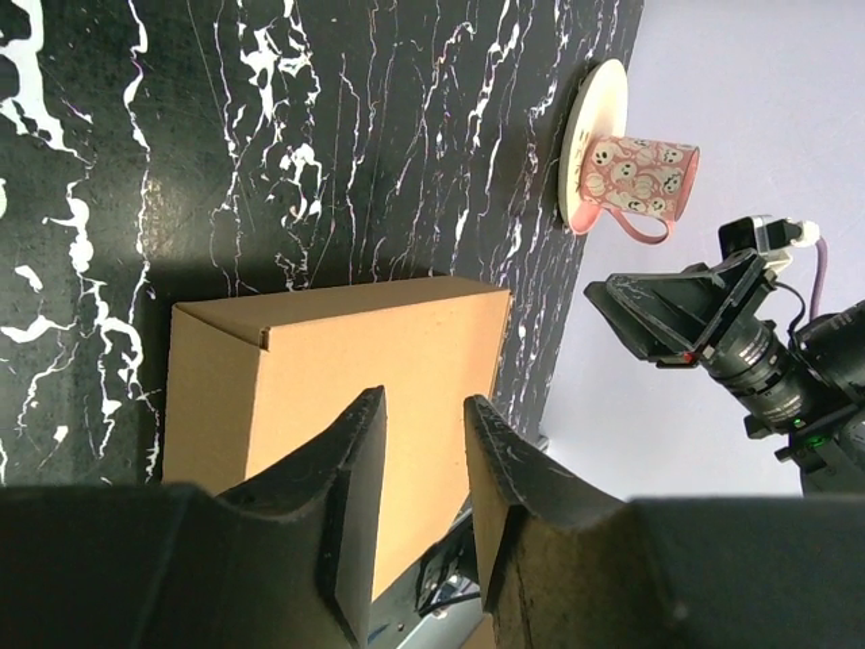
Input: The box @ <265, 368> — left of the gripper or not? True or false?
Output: True
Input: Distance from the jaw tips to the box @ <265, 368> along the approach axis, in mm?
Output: About 48 mm
